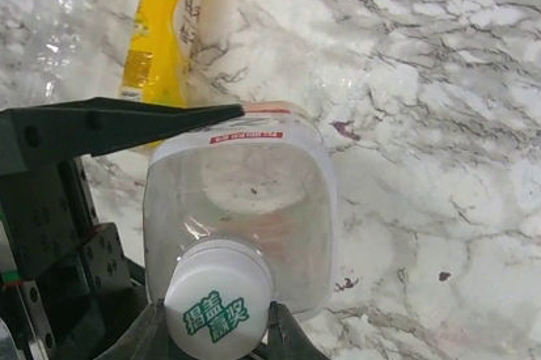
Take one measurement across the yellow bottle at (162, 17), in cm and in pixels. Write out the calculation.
Physical size ≈ 5.1 cm
Edge pixels: (137, 14), (198, 22)
Size in the image = √((198 - 137)² + (22 - 14)²) = 62 px
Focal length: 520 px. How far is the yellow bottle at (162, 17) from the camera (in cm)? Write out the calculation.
Distance from the camera = focal length × physical size / size in the image = 520 × 5.1 / 62 = 42.8 cm
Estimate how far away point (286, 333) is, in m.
0.113
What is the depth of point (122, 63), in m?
0.490
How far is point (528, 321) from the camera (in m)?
0.412
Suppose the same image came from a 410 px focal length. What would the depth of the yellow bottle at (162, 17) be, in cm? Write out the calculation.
Distance from the camera = focal length × physical size / size in the image = 410 × 5.1 / 62 = 33.7 cm
